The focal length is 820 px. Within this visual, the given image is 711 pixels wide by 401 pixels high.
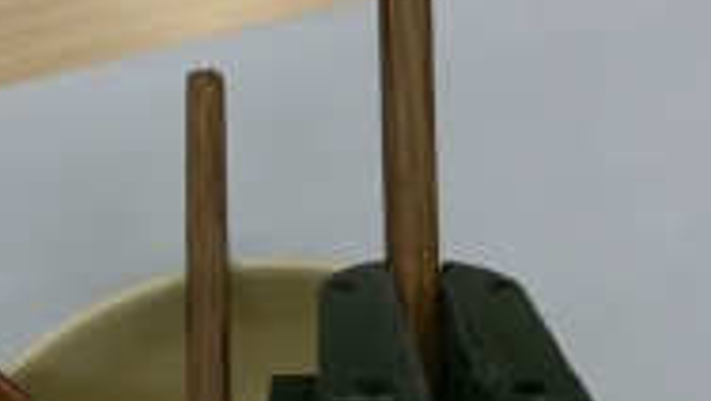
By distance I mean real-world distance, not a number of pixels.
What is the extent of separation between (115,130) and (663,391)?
0.17 metres

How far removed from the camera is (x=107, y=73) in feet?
0.85

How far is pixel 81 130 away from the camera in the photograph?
249 millimetres

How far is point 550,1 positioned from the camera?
26.8 cm

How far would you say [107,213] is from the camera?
233 millimetres

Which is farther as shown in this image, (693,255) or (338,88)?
(338,88)

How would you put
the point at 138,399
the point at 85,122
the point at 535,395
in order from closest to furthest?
the point at 535,395
the point at 138,399
the point at 85,122

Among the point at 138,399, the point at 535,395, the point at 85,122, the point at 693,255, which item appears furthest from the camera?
the point at 85,122

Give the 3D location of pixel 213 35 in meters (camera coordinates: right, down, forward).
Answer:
(-0.045, -0.052, 0.268)

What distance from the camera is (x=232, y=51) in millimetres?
264

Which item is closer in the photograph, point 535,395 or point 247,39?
point 535,395

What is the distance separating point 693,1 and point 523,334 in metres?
0.21

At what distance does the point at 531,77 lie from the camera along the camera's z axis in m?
0.25

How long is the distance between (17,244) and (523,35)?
0.16m

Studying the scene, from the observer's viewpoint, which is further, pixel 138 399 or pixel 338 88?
pixel 338 88

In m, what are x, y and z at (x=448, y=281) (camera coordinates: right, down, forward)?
(0.012, 0.011, 0.111)

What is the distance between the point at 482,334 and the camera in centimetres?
8.9

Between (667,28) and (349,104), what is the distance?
0.10m

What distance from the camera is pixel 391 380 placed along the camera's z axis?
80mm

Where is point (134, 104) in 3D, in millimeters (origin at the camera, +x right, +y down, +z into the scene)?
(-68, -29, 254)

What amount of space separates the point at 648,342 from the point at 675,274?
0.070ft

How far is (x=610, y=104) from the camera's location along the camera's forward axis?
0.806ft

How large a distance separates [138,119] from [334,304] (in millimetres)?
168
